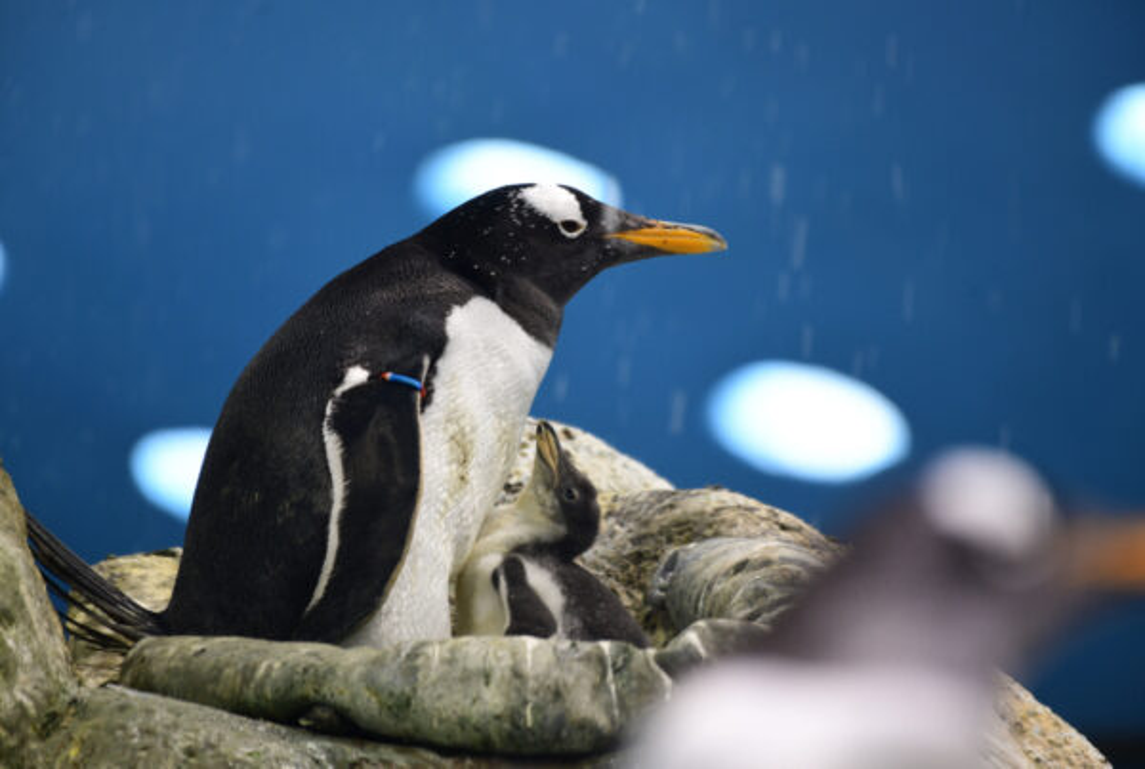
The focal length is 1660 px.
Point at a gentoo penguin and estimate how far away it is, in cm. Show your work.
Position in the image: (390, 424)
Endpoints: (212, 630), (584, 195)
Size in pixels = √((584 - 212)² + (630 - 195)²) = 572 px
True size ≈ 49.7 cm
Depth = focal length · true size / size in pixels = 1660 · 49.7 / 572 = 144.2 cm
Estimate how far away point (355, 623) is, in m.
1.369
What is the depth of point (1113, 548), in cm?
69.4
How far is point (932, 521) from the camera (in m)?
0.746
